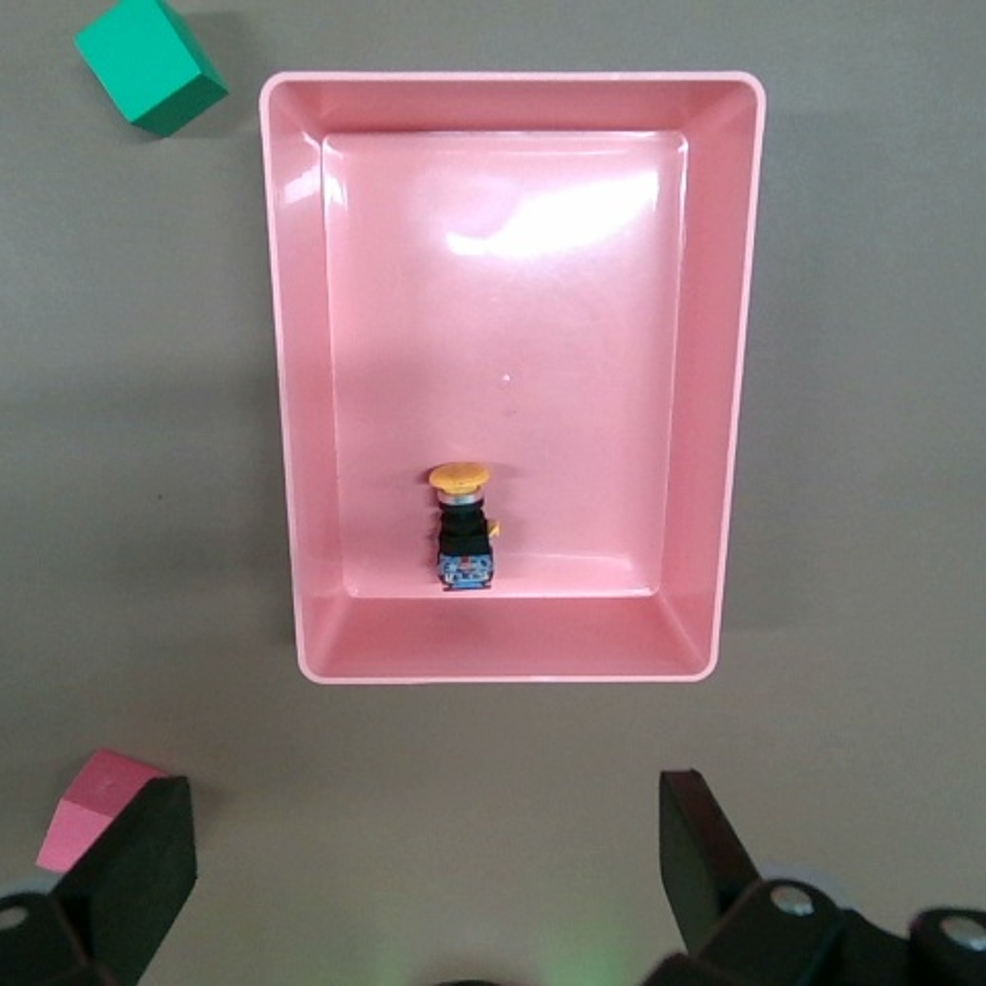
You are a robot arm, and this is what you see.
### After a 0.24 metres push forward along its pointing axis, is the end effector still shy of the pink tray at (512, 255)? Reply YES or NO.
YES

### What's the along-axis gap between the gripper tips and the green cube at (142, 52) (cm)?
28.3 centimetres from the fingertips.

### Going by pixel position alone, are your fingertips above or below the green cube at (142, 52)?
In the photo, the fingertips are below the green cube at (142, 52).

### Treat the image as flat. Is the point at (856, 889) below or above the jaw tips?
The point at (856, 889) appears below the jaw tips in the image.

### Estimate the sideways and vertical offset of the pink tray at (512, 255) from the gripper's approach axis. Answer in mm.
It's 35 millimetres right and 169 millimetres up.

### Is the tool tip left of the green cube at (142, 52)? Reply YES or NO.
NO

